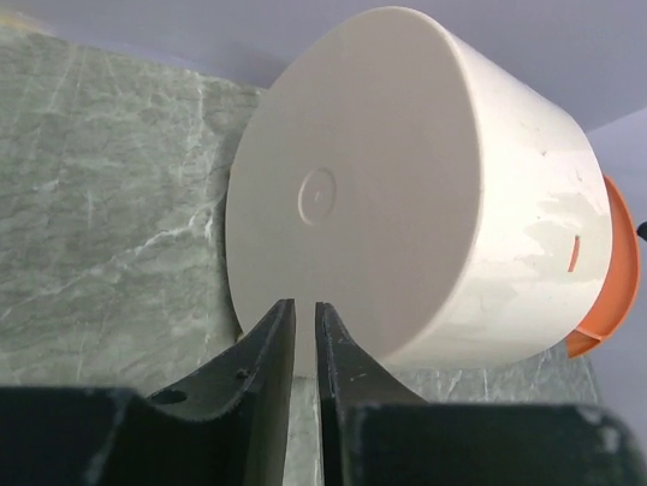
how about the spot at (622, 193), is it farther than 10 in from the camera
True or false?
true

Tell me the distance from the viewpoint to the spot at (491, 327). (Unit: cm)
The spot at (491, 327) appears at a camera distance of 26.2 cm.

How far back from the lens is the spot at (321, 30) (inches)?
The spot at (321, 30) is at a depth of 17.5 in.

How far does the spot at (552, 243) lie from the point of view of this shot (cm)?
The spot at (552, 243) has a depth from the camera of 26.3 cm.

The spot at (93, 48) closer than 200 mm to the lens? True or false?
false

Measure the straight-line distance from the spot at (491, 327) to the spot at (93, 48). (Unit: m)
In the real scene, the spot at (491, 327) and the spot at (93, 48) are separated by 0.362 m, point to point.

